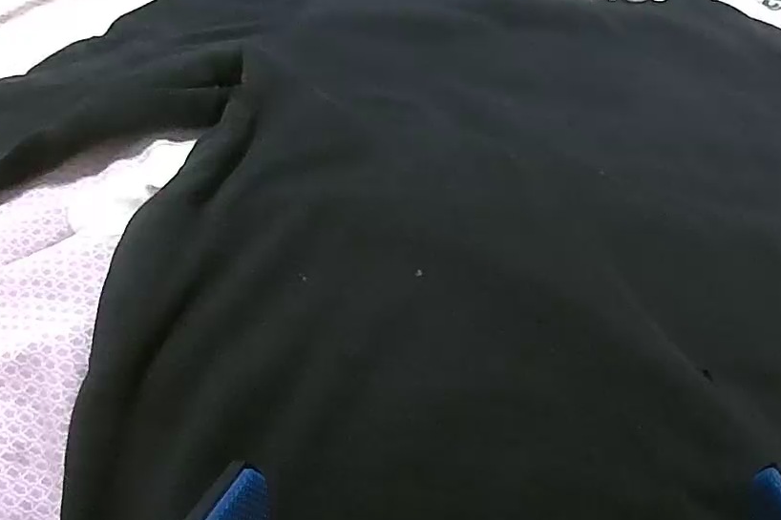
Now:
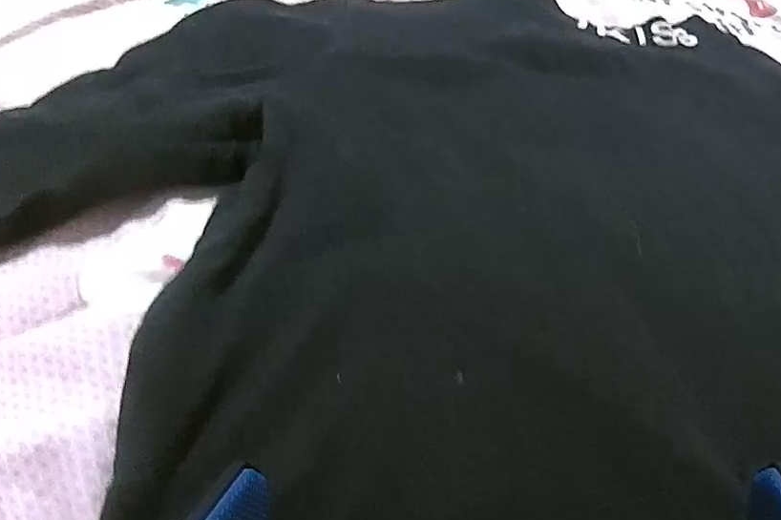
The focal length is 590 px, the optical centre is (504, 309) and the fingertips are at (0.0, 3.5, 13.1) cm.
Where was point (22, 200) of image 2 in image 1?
[16, 147]
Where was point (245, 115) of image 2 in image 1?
[227, 63]
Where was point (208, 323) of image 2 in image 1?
[184, 235]
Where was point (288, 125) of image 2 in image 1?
[267, 71]
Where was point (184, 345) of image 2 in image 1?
[161, 254]
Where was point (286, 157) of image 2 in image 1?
[264, 97]
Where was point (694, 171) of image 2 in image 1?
[660, 109]
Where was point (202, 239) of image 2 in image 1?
[183, 168]
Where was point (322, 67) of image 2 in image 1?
[300, 23]
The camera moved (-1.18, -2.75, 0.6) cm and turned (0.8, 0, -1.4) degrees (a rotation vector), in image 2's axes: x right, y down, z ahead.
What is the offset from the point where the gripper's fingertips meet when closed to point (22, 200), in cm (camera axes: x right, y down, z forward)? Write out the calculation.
Same point in image 1: (16, 147)
Lens distortion: too large to triangulate
Estimated depth: about 16.9 cm
Right of the camera: about -18.7 cm
Down from the camera: about -4.2 cm
From the fingertips = (right, down, depth) - fingertips = (-18.7, -4.2, 16.9) - (0.0, 3.5, 13.1) = (-18.7, -7.7, 3.8) cm
If I closed now, would that point be between the fingertips? no
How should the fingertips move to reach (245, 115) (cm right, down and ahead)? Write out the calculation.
Same point in image 1: (227, 63)
Lens distortion: too large to triangulate
Estimated depth: about 21.1 cm
Right of the camera: about -10.4 cm
Down from the camera: about -7.7 cm
From the fingertips = (right, down, depth) - fingertips = (-10.4, -7.7, 21.1) - (0.0, 3.5, 13.1) = (-10.4, -11.2, 8.0) cm
If I closed now, would that point be between the fingertips? no
